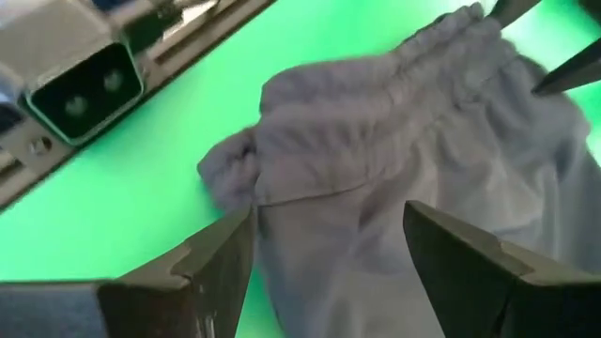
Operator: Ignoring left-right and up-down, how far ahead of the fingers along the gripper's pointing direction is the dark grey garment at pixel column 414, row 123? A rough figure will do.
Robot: 7 cm
